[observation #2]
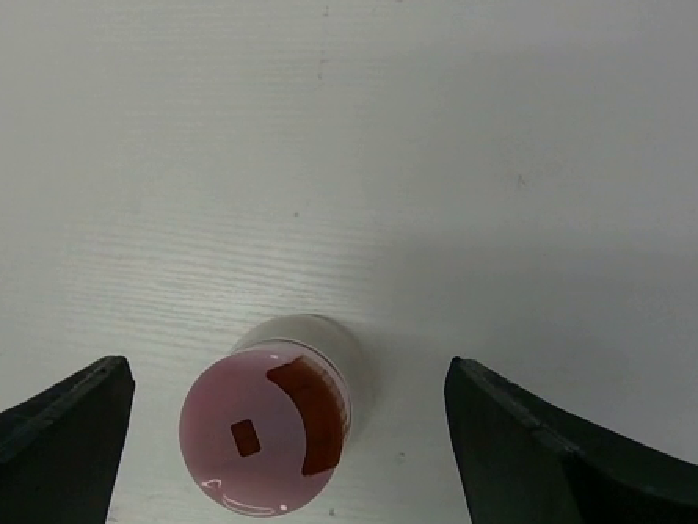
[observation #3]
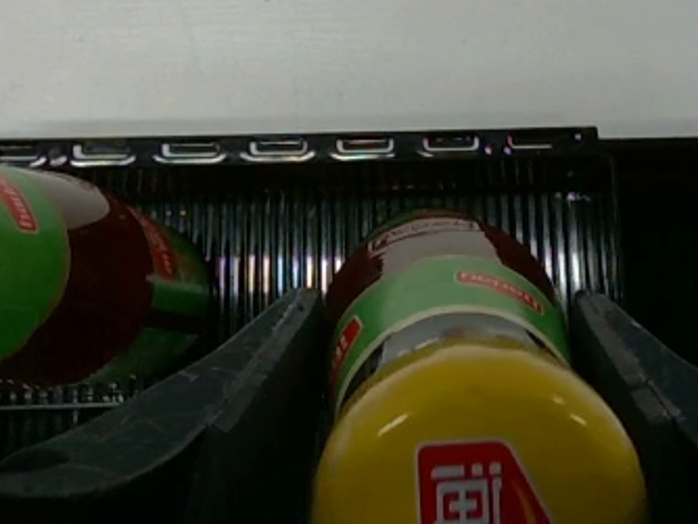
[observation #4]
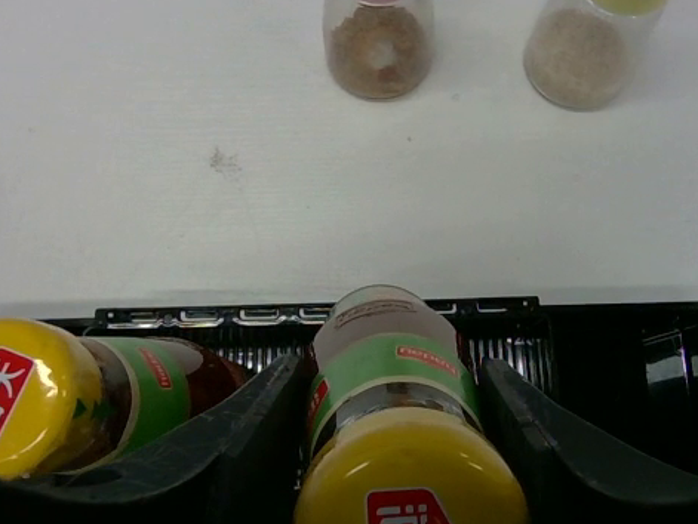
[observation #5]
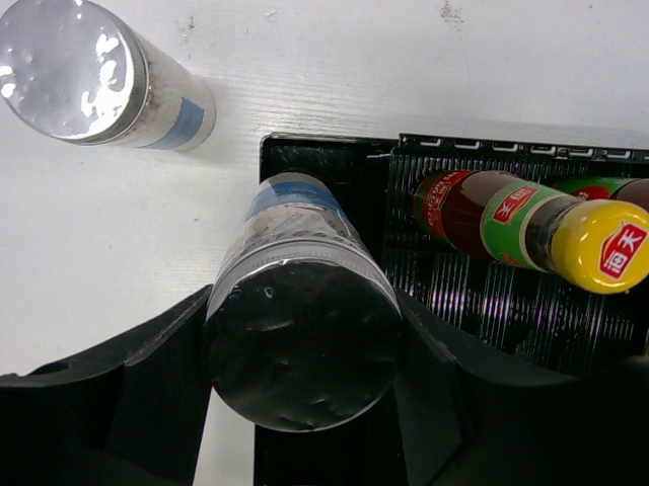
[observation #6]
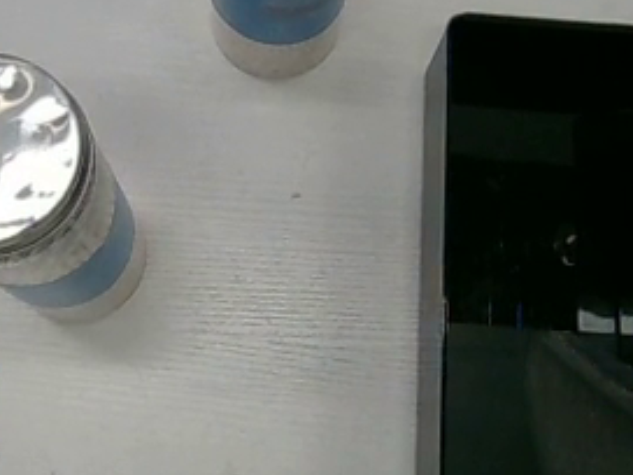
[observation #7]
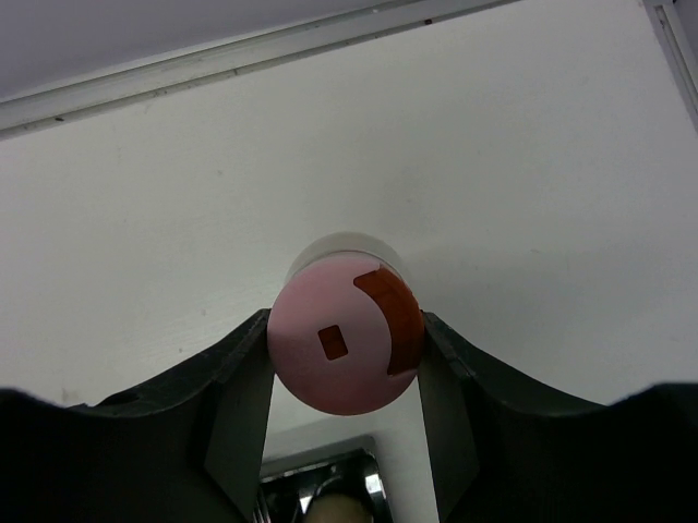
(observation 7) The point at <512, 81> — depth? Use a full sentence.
Measured from the camera, the point at <512, 81> is 40.8 cm away.
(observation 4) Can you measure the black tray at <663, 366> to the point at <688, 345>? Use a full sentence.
A straight line from the black tray at <663, 366> to the point at <688, 345> would be 1.8 cm long.
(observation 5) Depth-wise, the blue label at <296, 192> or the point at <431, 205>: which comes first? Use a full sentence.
Between the blue label at <296, 192> and the point at <431, 205>, the lens is nearest to the blue label at <296, 192>.
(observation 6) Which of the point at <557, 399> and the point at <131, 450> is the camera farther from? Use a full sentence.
Given the point at <557, 399> and the point at <131, 450>, the farther one from the lens is the point at <131, 450>.
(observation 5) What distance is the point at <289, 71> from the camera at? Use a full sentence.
The range from the camera to the point at <289, 71> is 29.9 cm.
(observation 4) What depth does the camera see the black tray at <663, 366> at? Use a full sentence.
From the lens, the black tray at <663, 366> is about 29.4 cm away.
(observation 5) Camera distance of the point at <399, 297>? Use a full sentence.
From the look of it, the point at <399, 297> is 13.0 cm from the camera.
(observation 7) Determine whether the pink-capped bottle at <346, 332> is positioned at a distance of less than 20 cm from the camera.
Yes
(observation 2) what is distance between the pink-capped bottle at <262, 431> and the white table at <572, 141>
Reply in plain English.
Straight-line distance, the pink-capped bottle at <262, 431> to the white table at <572, 141>: 19.2 cm.
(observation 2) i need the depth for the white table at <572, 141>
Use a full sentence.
From where the picture was taken, the white table at <572, 141> is about 28.1 cm away.
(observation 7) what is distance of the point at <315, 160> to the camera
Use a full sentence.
The distance between the camera and the point at <315, 160> comes out to 40.3 cm.
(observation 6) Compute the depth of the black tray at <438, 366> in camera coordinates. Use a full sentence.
The distance between the lens and the black tray at <438, 366> is 34.4 cm.
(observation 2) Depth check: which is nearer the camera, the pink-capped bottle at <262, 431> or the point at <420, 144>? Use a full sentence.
Comparing the pink-capped bottle at <262, 431> and the point at <420, 144>, the smaller distance from the camera belongs to the pink-capped bottle at <262, 431>.
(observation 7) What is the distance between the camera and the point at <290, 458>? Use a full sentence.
From the look of it, the point at <290, 458> is 35.8 cm from the camera.
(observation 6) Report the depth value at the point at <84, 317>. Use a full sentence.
The range from the camera to the point at <84, 317> is 37.3 cm.
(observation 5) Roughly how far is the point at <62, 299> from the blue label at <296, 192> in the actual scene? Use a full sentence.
Measured in 3D, the distance from the point at <62, 299> to the blue label at <296, 192> is 25.9 cm.
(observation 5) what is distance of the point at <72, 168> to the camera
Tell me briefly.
The depth of the point at <72, 168> is 30.7 cm.
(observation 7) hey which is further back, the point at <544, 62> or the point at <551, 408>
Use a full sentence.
Between the point at <544, 62> and the point at <551, 408>, the greater distance from the camera belongs to the point at <544, 62>.
